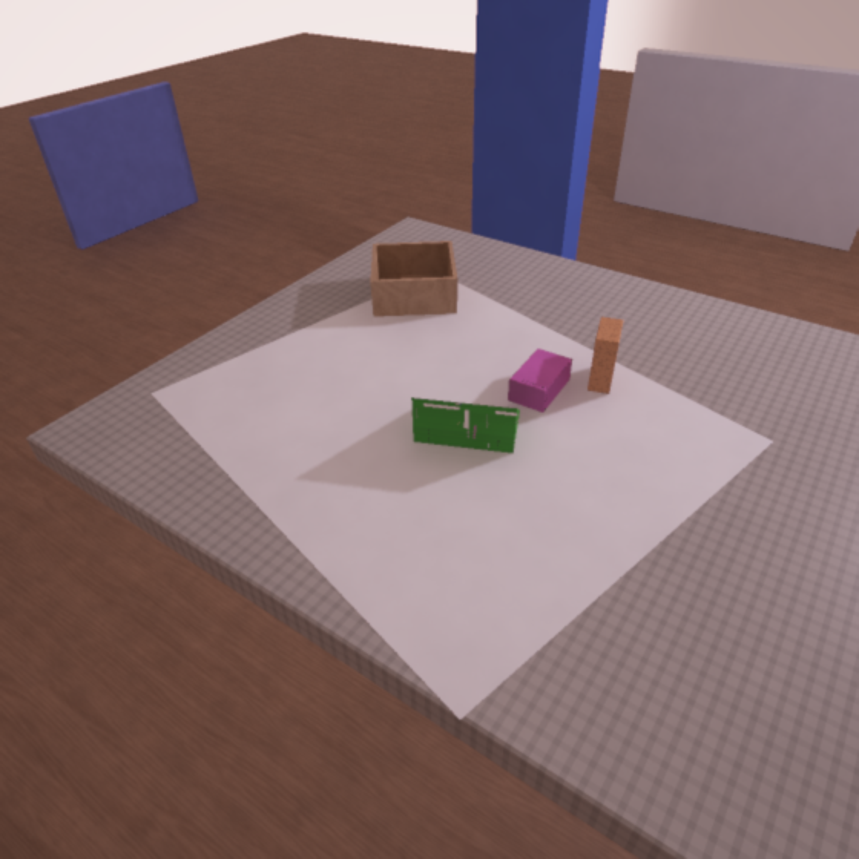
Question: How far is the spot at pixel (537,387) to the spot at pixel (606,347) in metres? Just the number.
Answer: 0.069

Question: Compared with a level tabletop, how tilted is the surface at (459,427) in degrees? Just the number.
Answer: 90

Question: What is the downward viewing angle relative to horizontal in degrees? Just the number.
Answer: 40

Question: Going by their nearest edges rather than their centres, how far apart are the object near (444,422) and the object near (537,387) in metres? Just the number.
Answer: 0.006

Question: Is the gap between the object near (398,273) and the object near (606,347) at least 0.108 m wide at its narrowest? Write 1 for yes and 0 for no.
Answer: 1

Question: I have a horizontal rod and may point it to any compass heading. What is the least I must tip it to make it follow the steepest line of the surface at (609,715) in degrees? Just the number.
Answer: 0

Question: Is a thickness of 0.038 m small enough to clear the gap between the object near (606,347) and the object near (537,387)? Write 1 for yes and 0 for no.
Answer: 0

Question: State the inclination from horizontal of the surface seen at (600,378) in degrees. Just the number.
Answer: 90

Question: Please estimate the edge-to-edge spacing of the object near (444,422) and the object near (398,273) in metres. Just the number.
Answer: 0.152

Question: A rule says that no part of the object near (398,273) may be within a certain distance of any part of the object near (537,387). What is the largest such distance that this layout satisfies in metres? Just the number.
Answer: 0.129

